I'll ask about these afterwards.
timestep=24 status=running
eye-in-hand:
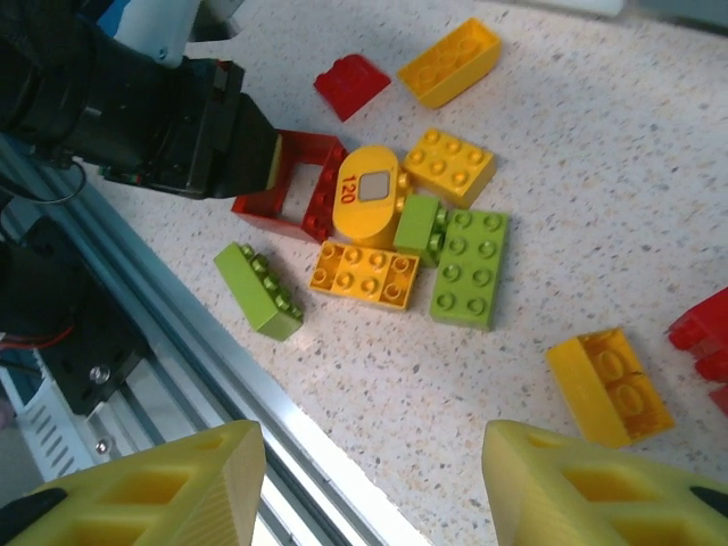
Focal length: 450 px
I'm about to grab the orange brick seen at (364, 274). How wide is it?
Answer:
Around 1.2 inches across.
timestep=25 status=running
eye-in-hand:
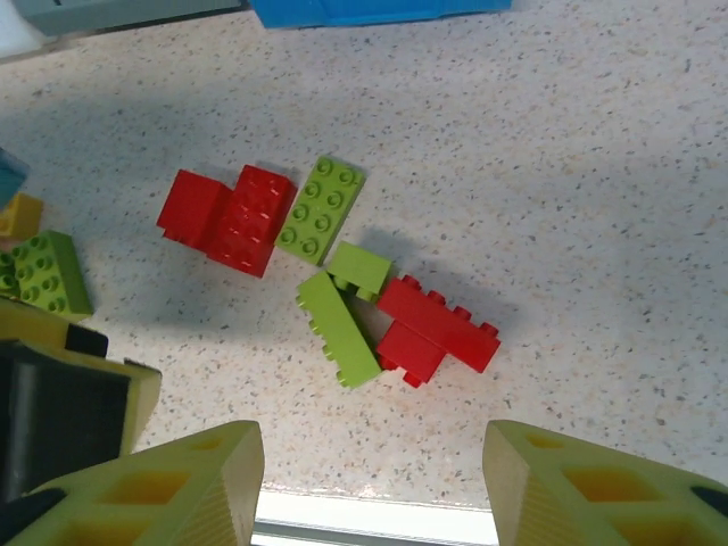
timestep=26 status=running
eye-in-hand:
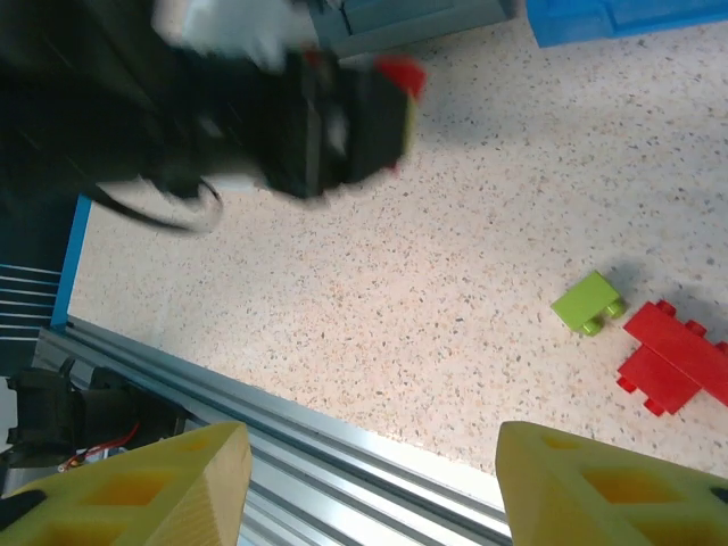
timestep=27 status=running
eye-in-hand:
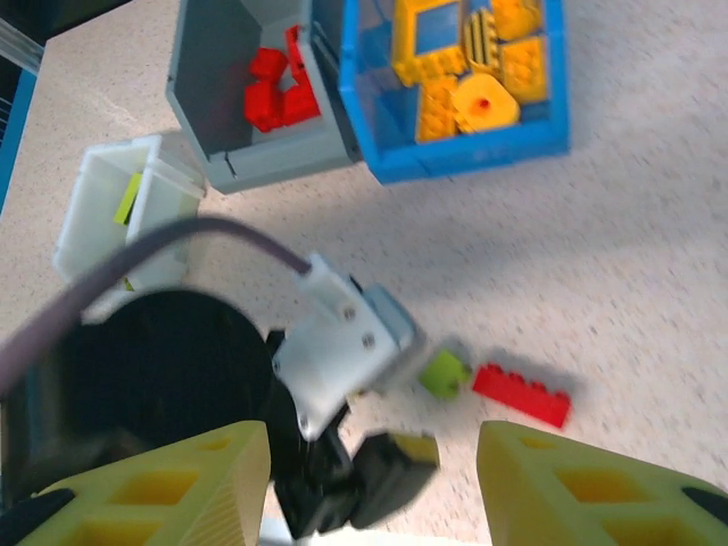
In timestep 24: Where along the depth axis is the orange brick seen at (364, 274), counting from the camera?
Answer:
10.2 inches or so.
